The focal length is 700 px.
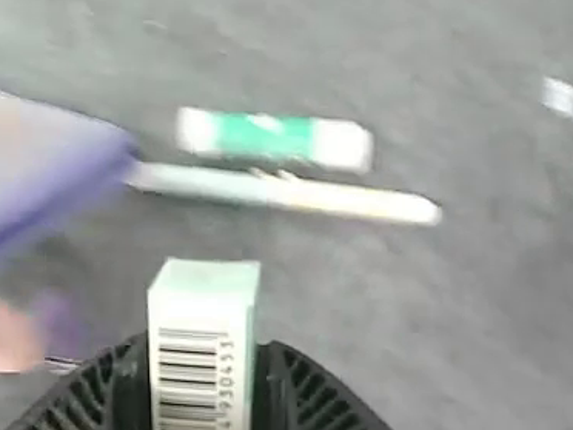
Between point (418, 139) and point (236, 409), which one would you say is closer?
point (236, 409)

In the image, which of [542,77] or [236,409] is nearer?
[236,409]

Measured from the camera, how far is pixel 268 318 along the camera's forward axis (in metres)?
0.33

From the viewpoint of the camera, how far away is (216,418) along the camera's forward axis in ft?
0.38

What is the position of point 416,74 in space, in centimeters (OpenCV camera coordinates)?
(6.3, -6.8, 34.8)

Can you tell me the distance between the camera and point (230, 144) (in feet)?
1.13

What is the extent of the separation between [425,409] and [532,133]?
13.8 centimetres

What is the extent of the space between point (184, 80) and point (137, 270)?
9.8 cm

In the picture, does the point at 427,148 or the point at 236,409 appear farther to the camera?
the point at 427,148

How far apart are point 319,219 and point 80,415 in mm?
240

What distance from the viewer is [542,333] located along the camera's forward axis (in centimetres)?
32.0

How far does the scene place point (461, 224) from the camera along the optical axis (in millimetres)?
332

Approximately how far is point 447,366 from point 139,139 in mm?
182

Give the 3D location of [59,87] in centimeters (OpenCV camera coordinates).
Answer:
(-11.6, -6.6, 35.3)

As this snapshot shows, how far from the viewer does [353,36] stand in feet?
1.16

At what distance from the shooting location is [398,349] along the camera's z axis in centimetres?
32.0

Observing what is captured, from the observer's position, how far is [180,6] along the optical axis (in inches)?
14.16

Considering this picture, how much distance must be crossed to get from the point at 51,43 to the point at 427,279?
0.732 ft

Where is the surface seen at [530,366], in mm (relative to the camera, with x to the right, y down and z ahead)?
(108, 67, 318)

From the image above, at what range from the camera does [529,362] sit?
318 millimetres

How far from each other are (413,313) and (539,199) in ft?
0.26
